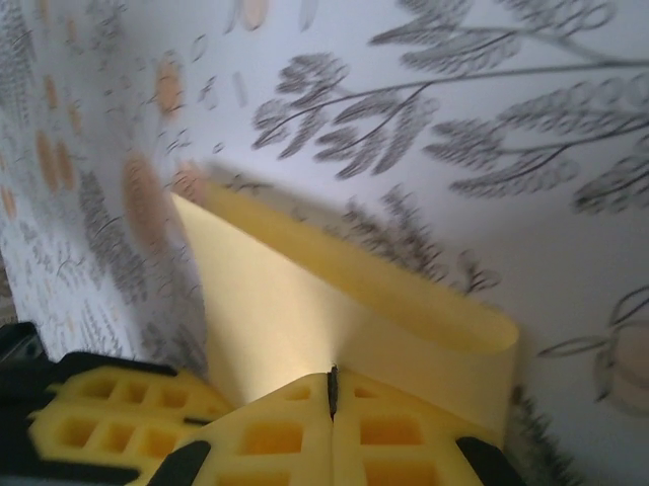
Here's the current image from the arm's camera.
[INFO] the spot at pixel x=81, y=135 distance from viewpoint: 0.194 m
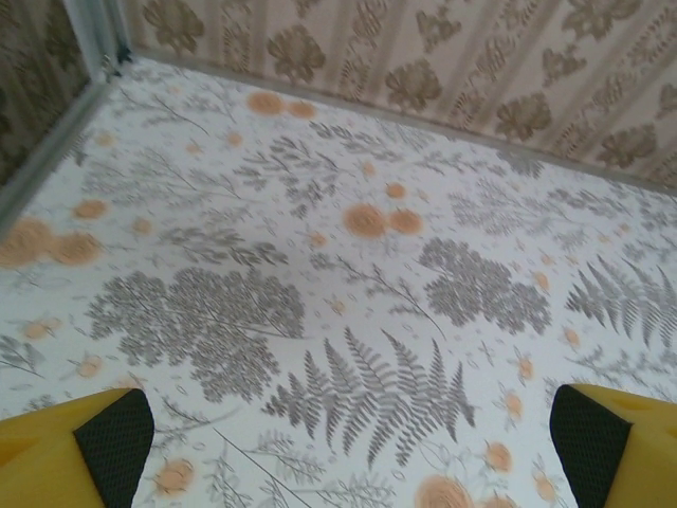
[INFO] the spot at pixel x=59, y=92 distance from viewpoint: 0.430 m
